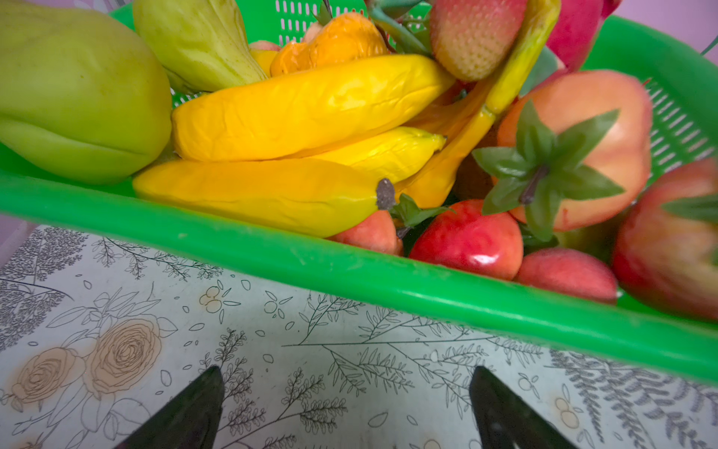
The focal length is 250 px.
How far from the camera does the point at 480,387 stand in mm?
85

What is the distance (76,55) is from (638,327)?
0.207 meters

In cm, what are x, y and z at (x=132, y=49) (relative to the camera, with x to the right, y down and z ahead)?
(-9.8, -8.0, 11.4)

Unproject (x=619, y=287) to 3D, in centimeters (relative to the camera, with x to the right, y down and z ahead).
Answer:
(12.1, 2.1, 11.2)

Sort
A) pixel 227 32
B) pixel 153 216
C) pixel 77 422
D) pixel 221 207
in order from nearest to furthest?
pixel 153 216 < pixel 221 207 < pixel 77 422 < pixel 227 32

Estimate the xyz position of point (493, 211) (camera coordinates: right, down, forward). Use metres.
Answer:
(0.067, -0.010, 0.116)

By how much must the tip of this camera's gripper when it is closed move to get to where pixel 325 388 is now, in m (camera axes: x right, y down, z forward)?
(-0.012, 0.029, 0.047)

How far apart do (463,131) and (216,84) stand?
0.154m

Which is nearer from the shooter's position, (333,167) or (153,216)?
(153,216)

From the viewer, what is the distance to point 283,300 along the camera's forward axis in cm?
16.7

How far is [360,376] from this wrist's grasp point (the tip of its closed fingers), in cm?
5.7

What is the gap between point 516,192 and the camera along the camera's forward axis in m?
0.106

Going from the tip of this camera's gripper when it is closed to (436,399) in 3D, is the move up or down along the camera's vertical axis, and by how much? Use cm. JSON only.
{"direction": "down", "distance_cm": 3.4}

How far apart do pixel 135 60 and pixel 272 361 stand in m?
0.157

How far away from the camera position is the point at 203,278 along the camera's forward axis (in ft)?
0.571

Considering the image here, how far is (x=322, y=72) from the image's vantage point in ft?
0.385

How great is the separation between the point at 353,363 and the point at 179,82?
19.8 cm

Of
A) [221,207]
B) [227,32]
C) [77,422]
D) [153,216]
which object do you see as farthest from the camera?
[227,32]

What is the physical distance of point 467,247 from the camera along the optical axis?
0.392ft

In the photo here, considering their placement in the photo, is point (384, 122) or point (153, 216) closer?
point (153, 216)

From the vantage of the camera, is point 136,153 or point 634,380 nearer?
point 136,153

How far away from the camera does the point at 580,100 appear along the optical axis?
91 mm

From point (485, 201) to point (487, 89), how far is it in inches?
1.84

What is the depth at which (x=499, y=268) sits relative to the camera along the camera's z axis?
0.118 meters

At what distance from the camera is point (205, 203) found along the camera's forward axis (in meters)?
0.112

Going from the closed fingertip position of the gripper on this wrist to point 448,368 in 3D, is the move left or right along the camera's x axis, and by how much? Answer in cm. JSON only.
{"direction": "right", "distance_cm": 6.0}

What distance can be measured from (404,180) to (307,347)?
4.35 inches
